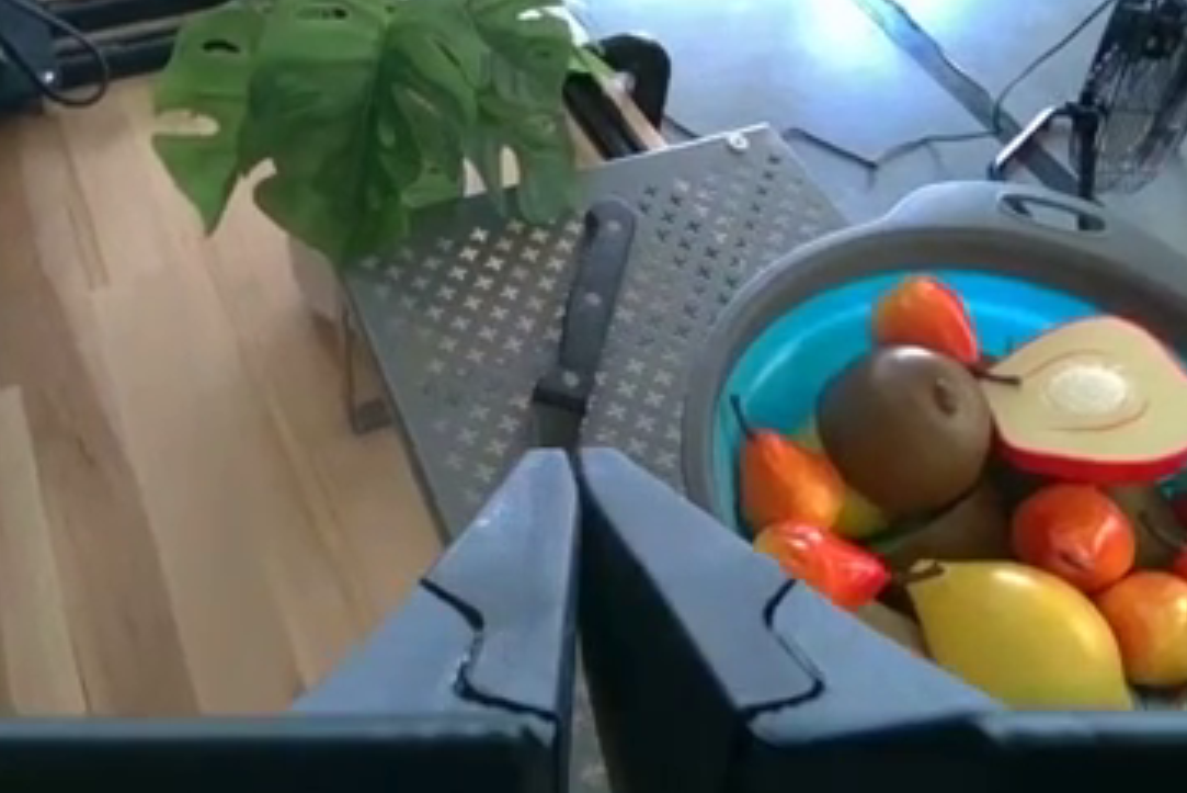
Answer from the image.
Prompt: Suppose a bug flipped the camera feed horizontally. Would the kiwi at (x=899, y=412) then show up to the left or right of the potted plant?
1: left
2: right
Response: 1

Prompt: If you edit the photo so the potted plant and the kiwi trade places, would the potted plant then be on the left or right of the kiwi?
1: left
2: right
Response: 2

Prompt: Trimming the image upward from its lower edge, which of the potted plant or the kiwi is the last to be trimmed off?
1: the kiwi
2: the potted plant
Response: 2

